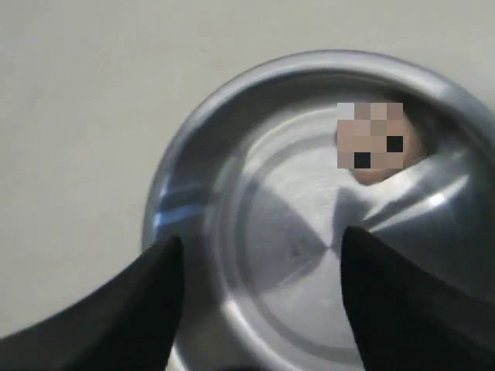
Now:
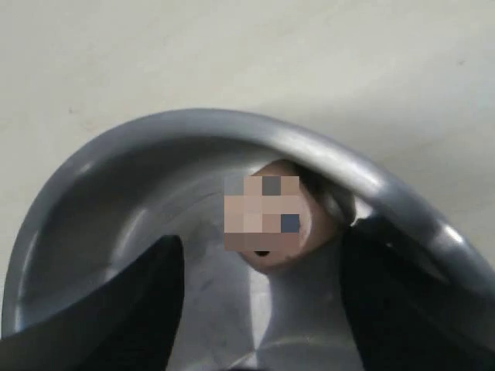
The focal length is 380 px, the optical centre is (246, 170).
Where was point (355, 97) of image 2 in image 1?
[452, 54]
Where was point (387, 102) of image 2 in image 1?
[477, 59]
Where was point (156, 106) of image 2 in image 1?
[276, 48]
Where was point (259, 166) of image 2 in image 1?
[365, 101]
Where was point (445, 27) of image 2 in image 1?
out of view
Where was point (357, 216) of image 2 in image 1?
[441, 144]
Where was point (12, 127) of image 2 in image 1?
[144, 56]
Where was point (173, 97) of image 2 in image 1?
[293, 42]
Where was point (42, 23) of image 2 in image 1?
out of view
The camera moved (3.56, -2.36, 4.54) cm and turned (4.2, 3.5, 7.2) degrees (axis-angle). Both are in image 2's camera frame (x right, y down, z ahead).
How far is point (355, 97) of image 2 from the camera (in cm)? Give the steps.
Match in image 1: (452, 54)
Lens distortion: small
With the camera's turn undone = (452, 54) rotated by (-4.2, -3.5, -7.2) degrees = (406, 65)
Shift in x = 406 − 355 = 51 px
Pixels from centre = 406 − 246 = 160 px
Depth = (focal length × move right − pixels from centre × move ahead) ÷ shift = (380 × 3.56 − 160 × 4.54) ÷ 51 = (1352.8 − 726.4) ÷ 51 = 626.4 ÷ 51 = 12.3 cm
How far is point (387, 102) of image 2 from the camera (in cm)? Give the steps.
Match in image 1: (477, 59)
Lens distortion: small
With the camera's turn undone = (477, 59) rotated by (-4.2, -3.5, -7.2) degrees = (429, 67)
Shift in x = 429 − 387 = 42 px
Pixels from centre = 429 − 246 = 183 px
Depth = (focal length × move right − pixels from centre × move ahead) ÷ shift = (380 × 3.56 − 183 × 4.54) ÷ 42 = (1352.8 − 830.82) ÷ 42 = 521.98 ÷ 42 = 12.4 cm
